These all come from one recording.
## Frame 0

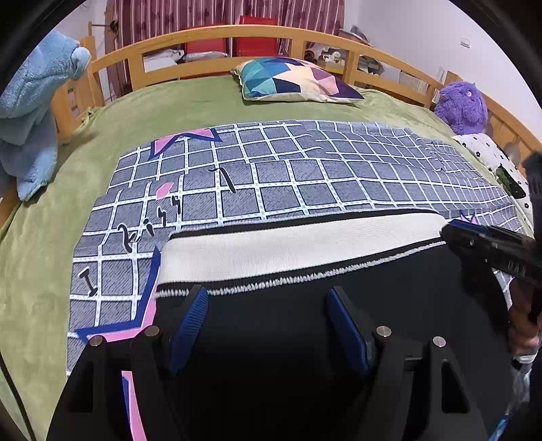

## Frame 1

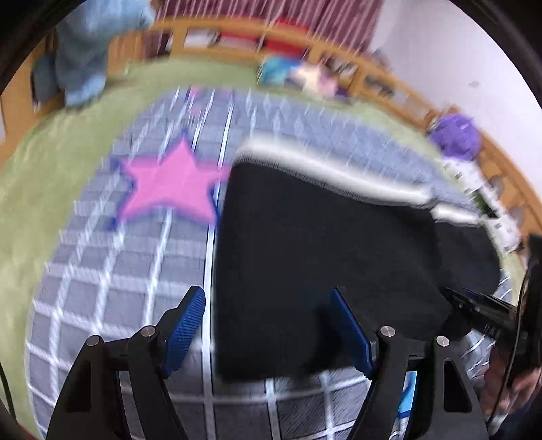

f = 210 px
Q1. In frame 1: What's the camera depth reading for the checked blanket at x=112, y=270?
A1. 13.1 centimeters.

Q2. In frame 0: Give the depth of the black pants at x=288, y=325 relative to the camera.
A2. 10.3 centimeters.

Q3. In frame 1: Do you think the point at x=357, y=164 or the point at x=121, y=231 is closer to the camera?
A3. The point at x=121, y=231.

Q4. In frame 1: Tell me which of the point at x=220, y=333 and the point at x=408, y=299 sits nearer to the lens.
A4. The point at x=220, y=333.

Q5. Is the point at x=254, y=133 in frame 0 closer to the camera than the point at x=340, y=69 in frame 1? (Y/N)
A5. Y.

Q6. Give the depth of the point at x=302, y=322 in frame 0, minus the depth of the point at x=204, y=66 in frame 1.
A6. -49.8 centimeters.

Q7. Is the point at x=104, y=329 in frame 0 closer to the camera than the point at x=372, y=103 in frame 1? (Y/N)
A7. Y.

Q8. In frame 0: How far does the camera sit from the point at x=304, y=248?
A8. 12.0 centimeters.

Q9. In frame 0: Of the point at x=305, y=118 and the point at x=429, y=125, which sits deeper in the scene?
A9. The point at x=429, y=125.

